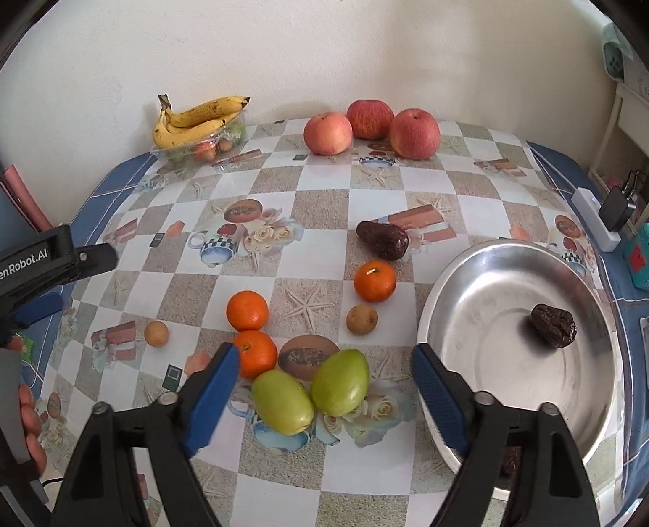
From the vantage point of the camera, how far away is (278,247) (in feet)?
0.881

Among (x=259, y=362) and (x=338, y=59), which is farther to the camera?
(x=338, y=59)

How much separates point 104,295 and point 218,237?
0.650ft

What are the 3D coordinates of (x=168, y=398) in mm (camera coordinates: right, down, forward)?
(-50, 43, 63)

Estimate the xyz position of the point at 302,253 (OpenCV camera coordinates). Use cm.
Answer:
(-2.3, -1.0, 26.0)

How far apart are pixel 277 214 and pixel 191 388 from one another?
9.73 inches

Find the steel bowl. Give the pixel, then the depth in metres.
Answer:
[451,291], 0.195 metres

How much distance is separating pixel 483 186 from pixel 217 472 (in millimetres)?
423

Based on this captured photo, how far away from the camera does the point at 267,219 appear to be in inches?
11.57

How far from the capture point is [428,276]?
0.228m

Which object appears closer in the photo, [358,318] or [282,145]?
[358,318]

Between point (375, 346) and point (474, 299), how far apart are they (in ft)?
0.337

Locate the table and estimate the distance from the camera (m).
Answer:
(325, 249), 0.260 m

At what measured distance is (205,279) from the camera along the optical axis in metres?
0.256

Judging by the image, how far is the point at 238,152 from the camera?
0.412 meters

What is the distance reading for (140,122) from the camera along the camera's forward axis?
45.8cm

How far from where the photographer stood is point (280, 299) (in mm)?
232

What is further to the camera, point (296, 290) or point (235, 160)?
point (235, 160)

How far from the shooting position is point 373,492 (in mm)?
128
